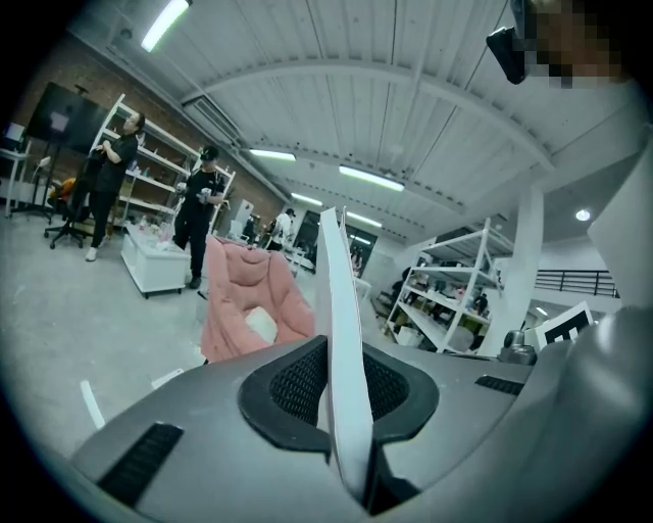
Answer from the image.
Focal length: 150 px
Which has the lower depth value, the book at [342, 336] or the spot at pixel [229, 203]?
The book at [342, 336].

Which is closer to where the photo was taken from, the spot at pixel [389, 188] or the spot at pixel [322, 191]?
The spot at pixel [389, 188].

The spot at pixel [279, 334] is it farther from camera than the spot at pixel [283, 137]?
No.

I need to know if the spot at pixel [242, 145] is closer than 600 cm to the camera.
Yes.

